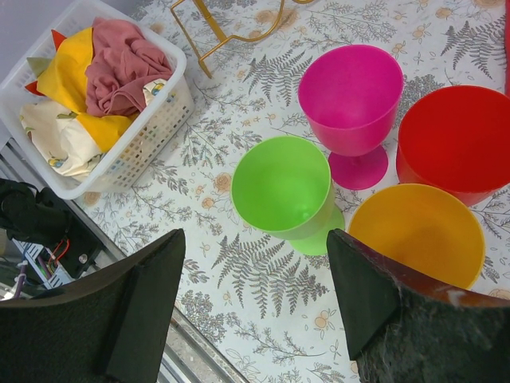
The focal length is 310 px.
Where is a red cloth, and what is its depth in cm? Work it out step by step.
Pixel: (128, 61)
Opposite edges: (123, 115), (133, 24)
Size in the image = sqrt((133 - 123)**2 + (115 - 24)**2) = 92 px
True size ~ 14.1 cm
Depth = focal length * true size / size in the image = 310 * 14.1 / 92 = 47.5 cm
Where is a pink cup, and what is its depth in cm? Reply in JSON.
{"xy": [351, 88], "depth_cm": 30.8}
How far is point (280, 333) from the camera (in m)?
0.37
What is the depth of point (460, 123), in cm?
25.1
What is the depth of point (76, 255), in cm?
50.4
